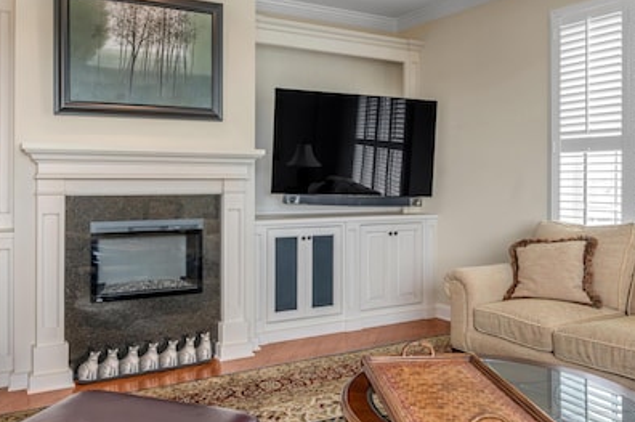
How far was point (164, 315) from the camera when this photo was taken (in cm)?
363

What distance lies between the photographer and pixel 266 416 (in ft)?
9.36

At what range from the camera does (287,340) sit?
4.26 meters

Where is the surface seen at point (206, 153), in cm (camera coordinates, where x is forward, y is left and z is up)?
(359, 72, 37)

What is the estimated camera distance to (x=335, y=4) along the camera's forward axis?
4.81 meters

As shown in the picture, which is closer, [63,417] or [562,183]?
[63,417]

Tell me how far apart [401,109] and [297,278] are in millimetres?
1588

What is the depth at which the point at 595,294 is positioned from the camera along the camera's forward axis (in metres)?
3.36

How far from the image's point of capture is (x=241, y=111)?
12.6 feet

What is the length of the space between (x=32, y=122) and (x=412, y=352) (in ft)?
8.90

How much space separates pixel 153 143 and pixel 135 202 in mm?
390

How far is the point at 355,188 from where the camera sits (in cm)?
450

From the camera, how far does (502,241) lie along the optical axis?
442cm

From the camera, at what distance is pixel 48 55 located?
3205 mm

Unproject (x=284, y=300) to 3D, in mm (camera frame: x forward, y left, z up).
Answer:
(4264, 253, -666)

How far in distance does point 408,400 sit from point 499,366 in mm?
703

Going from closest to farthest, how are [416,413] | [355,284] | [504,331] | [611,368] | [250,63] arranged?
[416,413] → [611,368] → [504,331] → [250,63] → [355,284]

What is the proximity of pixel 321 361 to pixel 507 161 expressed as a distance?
80.9 inches

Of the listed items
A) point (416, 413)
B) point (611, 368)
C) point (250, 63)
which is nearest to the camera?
point (416, 413)

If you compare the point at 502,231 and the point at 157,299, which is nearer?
the point at 157,299

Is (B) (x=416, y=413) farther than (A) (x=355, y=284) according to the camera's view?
No

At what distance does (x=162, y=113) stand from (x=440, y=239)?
266cm

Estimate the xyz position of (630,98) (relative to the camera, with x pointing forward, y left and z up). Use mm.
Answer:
(3574, -1918, 695)
